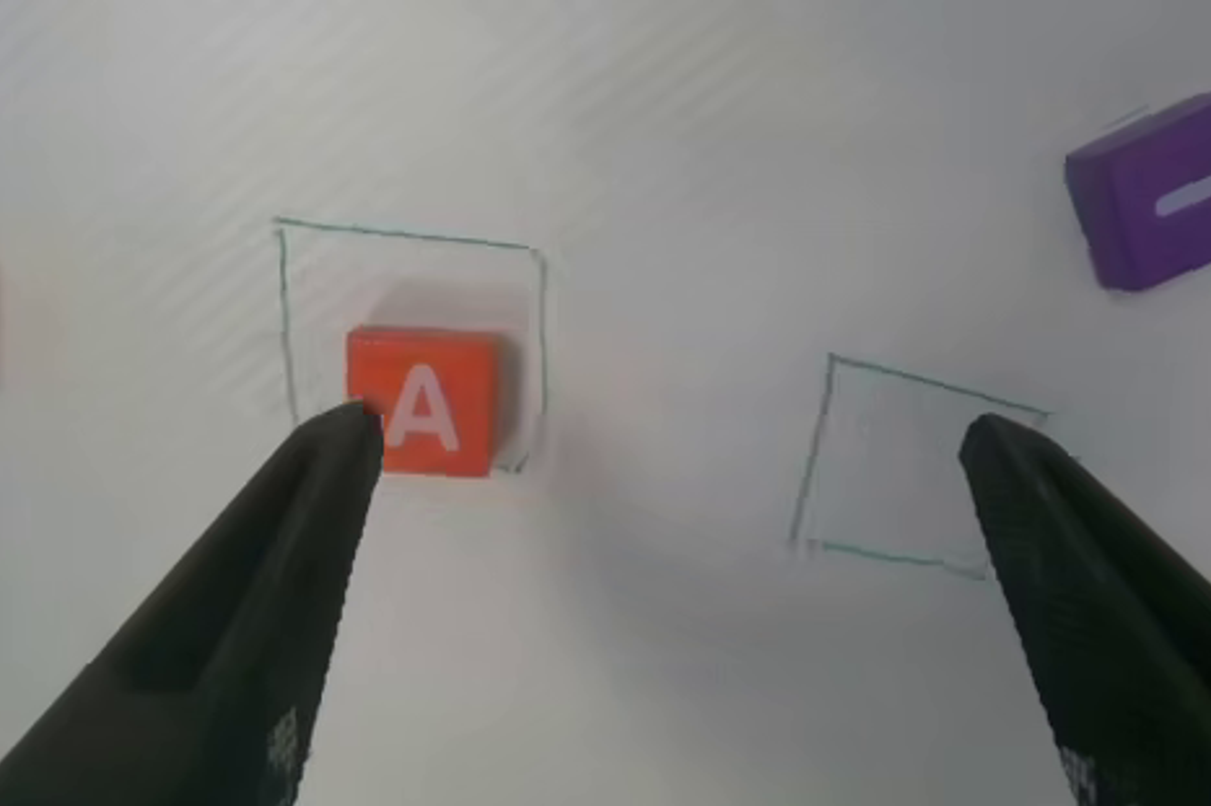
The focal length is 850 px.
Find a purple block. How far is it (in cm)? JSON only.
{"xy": [1168, 180], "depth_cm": 16.0}
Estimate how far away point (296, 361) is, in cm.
18.8
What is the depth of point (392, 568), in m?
0.204
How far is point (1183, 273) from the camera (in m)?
0.182
